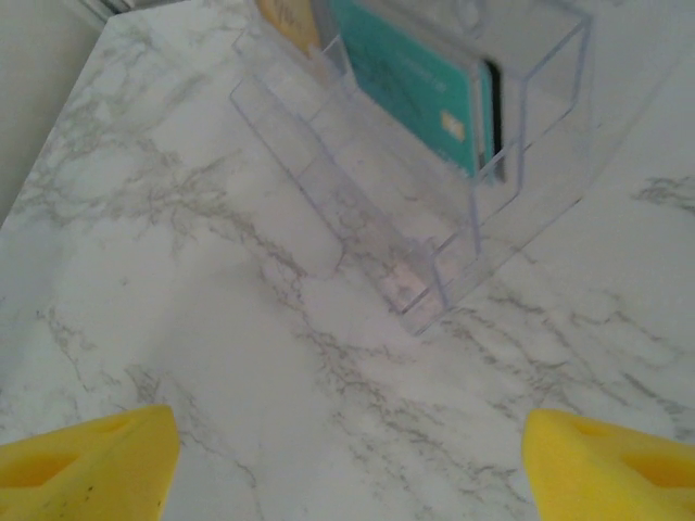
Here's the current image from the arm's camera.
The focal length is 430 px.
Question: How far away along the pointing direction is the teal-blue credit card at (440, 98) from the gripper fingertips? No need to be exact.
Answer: Roughly 8 cm.

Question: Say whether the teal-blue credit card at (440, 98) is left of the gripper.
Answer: No

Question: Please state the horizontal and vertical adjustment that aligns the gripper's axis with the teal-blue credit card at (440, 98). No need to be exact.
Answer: 3 cm to the right; 6 cm up.

